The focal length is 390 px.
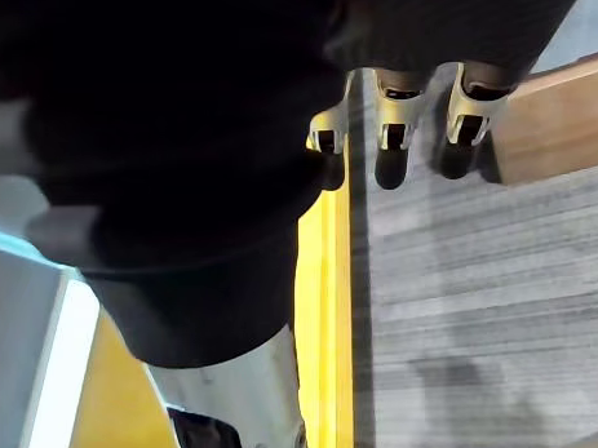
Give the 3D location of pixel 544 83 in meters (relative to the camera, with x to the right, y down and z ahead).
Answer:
(0.293, -0.167, 0.465)

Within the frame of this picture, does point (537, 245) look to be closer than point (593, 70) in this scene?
No

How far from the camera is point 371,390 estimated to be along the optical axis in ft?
1.97

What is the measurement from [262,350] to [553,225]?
2.067ft

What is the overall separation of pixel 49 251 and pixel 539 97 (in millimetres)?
558

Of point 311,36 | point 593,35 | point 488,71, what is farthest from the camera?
point 593,35

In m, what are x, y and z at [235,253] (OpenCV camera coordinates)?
(-0.009, 0.004, 0.055)

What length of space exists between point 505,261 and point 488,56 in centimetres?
57.4

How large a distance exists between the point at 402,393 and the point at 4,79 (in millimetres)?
622

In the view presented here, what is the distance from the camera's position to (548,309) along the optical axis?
512 mm

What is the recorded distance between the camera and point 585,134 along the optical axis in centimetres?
52.2

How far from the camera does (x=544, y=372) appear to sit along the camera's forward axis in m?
0.48

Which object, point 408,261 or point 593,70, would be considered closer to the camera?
point 593,70

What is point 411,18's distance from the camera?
70mm

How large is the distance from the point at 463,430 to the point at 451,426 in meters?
0.02

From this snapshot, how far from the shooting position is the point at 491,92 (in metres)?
0.12

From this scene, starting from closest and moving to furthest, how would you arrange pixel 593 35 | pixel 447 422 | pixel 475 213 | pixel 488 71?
pixel 488 71
pixel 593 35
pixel 447 422
pixel 475 213

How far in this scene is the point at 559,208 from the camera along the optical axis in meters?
0.56

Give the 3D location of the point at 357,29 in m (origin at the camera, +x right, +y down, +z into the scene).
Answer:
(0.010, -0.032, 0.068)

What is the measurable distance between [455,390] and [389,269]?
9.04 inches

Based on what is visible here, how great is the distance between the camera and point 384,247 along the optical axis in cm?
70.3

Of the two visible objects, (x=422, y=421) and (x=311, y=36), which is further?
(x=422, y=421)

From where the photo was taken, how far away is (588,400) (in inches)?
17.32
